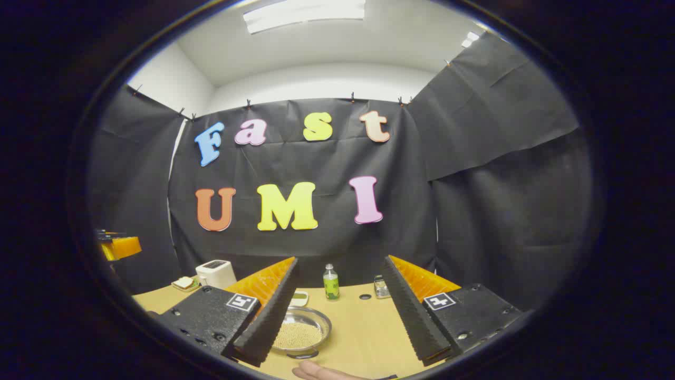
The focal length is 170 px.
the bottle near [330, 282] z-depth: 23.3 in
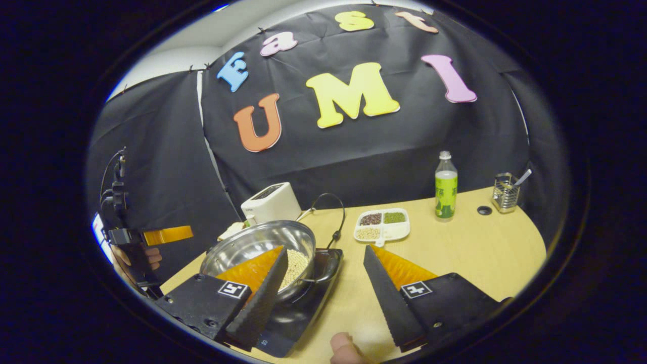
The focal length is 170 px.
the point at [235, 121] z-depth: 28.6 in
